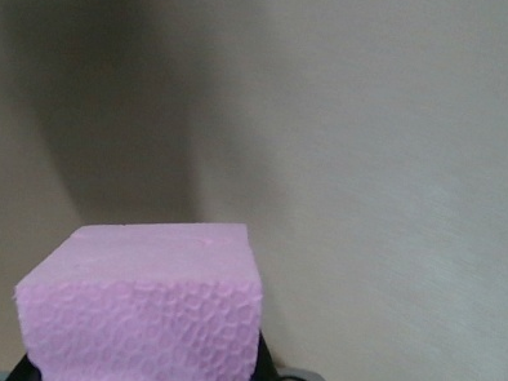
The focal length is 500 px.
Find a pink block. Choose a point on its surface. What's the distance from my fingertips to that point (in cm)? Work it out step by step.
Where the fingertips would meet: at (153, 340), depth ≈ 16.4 cm
Pink block: at (141, 314), depth ≈ 11.7 cm
Forward = object depth - fingertip depth = 11.7 - 16.4 = -4.7 cm
Right of the fingertips ≈ 0.0 cm
Down from the fingertips ≈ -2.3 cm
Straight-line distance = √(forward² + right² + down²) = √((-4.7)² + 0.0² + (-2.3)²) = 5.2 cm
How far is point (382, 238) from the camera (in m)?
0.246
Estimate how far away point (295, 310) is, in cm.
25.8
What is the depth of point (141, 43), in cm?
25.9
